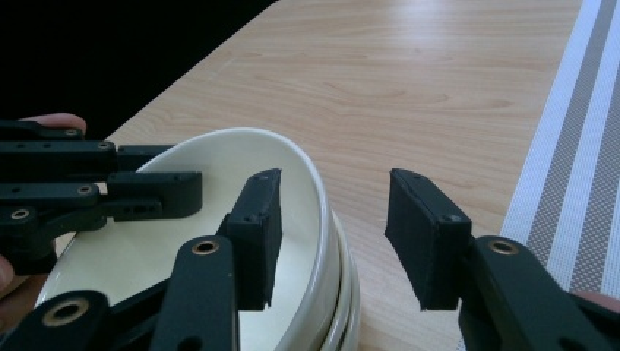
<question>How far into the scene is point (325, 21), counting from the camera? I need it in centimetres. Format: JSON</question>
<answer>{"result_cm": 48.7}</answer>
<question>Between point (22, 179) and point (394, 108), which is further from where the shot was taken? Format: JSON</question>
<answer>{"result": "point (394, 108)"}</answer>
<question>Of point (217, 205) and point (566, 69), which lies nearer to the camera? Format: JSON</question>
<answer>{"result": "point (217, 205)"}</answer>
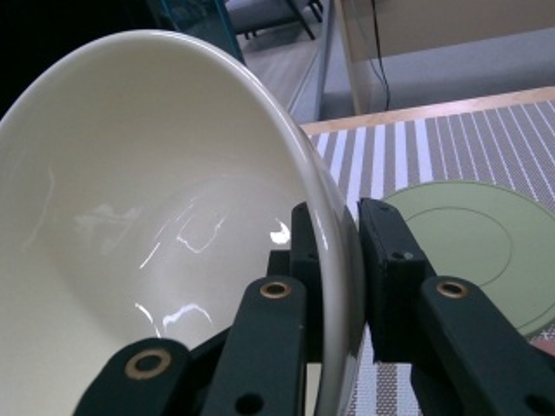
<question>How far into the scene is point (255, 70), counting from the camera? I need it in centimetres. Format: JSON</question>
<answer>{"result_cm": 285.7}</answer>
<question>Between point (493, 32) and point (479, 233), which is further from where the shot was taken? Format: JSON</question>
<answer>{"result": "point (493, 32)"}</answer>
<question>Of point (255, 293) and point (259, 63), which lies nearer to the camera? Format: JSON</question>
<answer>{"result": "point (255, 293)"}</answer>
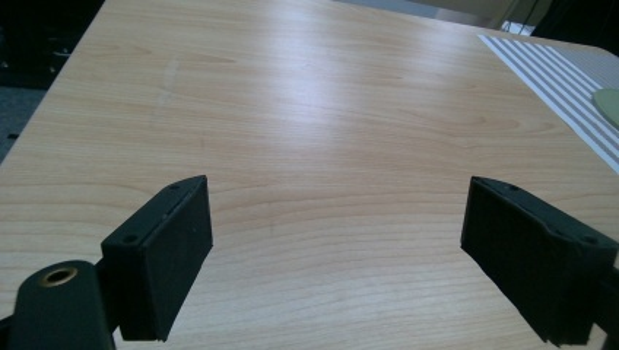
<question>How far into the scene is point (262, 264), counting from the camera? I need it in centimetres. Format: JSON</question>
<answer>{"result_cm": 17.3}</answer>
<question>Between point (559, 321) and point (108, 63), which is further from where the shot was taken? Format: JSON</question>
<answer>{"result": "point (108, 63)"}</answer>
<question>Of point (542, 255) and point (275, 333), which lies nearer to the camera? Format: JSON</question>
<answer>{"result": "point (542, 255)"}</answer>
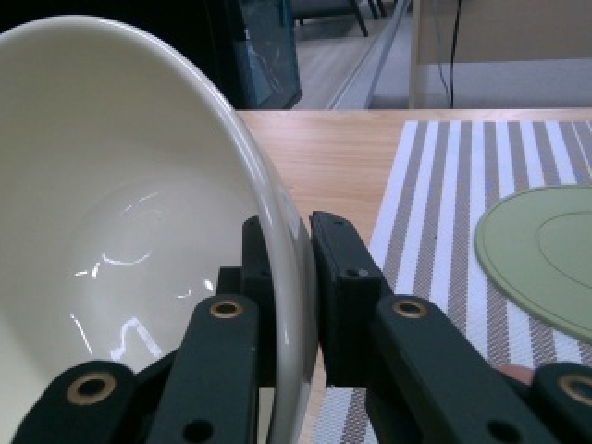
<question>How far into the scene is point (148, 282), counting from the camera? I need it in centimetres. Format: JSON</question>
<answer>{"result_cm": 16.2}</answer>
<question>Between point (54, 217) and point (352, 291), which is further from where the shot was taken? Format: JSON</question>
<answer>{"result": "point (54, 217)"}</answer>
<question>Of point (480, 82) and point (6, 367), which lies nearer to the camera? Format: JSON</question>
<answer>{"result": "point (6, 367)"}</answer>
